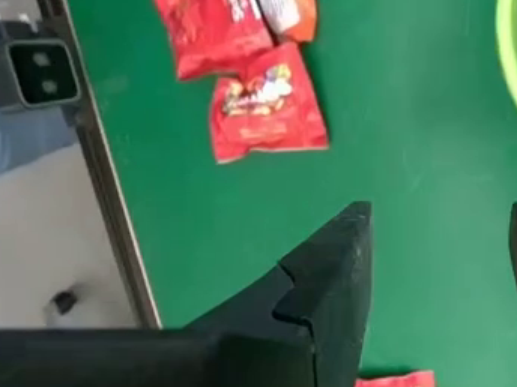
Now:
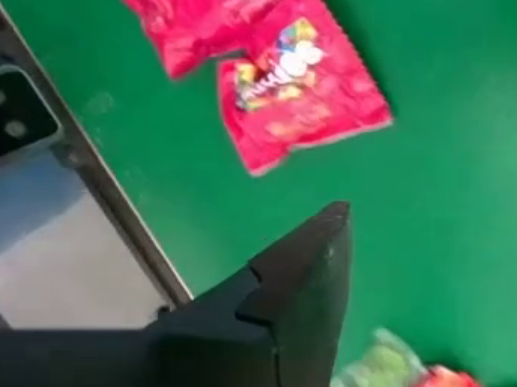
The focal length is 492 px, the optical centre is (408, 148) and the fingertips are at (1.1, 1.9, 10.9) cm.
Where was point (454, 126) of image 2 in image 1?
[370, 159]
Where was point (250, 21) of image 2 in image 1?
[248, 56]
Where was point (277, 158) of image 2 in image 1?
[240, 154]
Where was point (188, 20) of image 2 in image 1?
[205, 44]
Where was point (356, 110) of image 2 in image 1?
[304, 133]
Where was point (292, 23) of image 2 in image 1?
[277, 64]
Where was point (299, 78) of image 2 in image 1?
[272, 102]
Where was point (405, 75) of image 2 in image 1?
[344, 117]
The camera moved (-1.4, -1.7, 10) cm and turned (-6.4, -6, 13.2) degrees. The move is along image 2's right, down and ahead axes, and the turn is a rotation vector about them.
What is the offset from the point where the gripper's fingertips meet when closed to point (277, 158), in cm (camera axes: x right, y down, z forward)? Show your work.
Match in image 1: (240, 154)
Lens distortion: small
With the camera's turn undone = (240, 154) rotated by (6.4, 6, -13.2) degrees = (295, 131)
Shift in y = 131 - 158 = -27 px
Pixels from centre = 131 - 148 = -17 px
Depth = (focal length · move down - pixels from centre · move ahead) / shift = (492 · (-1.7) - (-17) · 10) / (-27) = (-836.4 - (-170)) / (-27) = -666.4 / (-27) = 24.7 cm
Right of the camera = (x - centre x) · depth / focal length = (277 - 408) · 24.7 / 492 = -6.6 cm
Down from the camera = (y - centre y) · depth / focal length = (158 - 148) · 24.7 / 492 = 0.5 cm
From the fingertips = (right, down, depth) - fingertips = (-6.6, 0.5, 24.7) - (1.1, 1.9, 10.9) = (-7.7, -1.4, 13.8) cm
Between the fingers? no
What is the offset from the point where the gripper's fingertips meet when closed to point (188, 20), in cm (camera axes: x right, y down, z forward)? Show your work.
Match in image 1: (205, 44)
Lens distortion: small
With the camera's turn undone = (205, 44) rotated by (6.4, 6, -13.2) degrees = (234, 34)
Shift in x = 234 - 188 = 46 px
Pixels from centre = 234 - 408 = -174 px
Depth = (focal length · move right - pixels from centre · move ahead) / shift = (492 · (-1.4) - (-174) · 10) / 46 = (-688.8 - (-1740)) / 46 = 1051.2 / 46 = 22.9 cm
Right of the camera = (x - centre x) · depth / focal length = (188 - 408) · 22.9 / 492 = -10.2 cm
Down from the camera = (y - centre y) · depth / focal length = (20 - 148) · 22.9 / 492 = -6.0 cm
From the fingertips = (right, down, depth) - fingertips = (-10.2, -6.0, 22.9) - (1.1, 1.9, 10.9) = (-11.3, -7.9, 12.0) cm
Between the fingers? no
